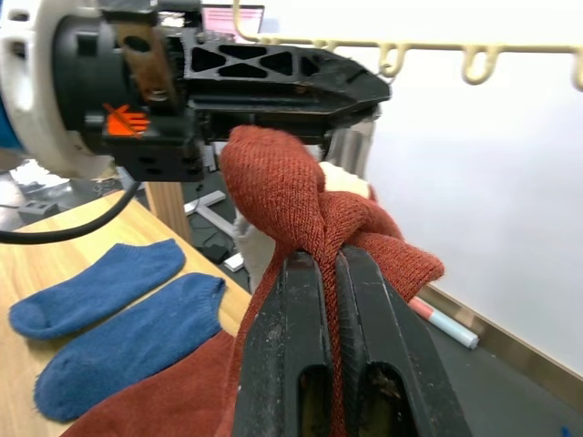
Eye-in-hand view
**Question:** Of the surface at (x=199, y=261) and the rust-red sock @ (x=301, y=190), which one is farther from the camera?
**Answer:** the surface at (x=199, y=261)

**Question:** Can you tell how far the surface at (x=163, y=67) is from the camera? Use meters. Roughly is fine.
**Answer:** 0.10 m

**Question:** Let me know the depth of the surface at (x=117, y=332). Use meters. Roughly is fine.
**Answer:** 0.35 m

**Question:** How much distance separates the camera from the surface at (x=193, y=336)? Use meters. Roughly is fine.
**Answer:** 0.35 m

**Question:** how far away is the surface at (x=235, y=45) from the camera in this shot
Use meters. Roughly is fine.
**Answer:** 0.13 m

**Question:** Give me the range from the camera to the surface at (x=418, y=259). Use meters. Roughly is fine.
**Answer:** 0.10 m

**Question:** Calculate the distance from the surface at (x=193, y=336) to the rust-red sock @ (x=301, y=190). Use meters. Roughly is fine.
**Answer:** 0.30 m

